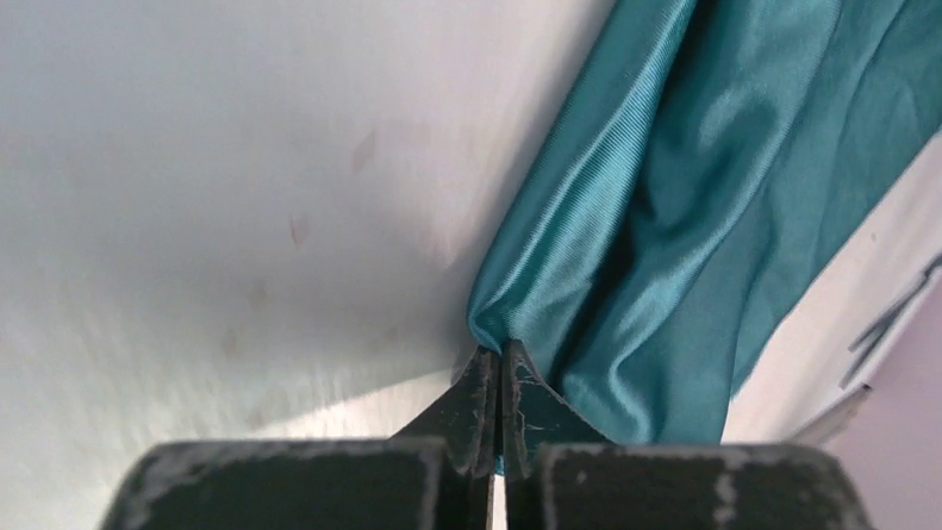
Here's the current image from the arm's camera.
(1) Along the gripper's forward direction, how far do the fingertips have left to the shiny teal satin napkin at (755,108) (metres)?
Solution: ~0.050 metres
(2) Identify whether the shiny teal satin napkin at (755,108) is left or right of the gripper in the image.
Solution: right
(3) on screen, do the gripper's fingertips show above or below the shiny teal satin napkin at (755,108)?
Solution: below
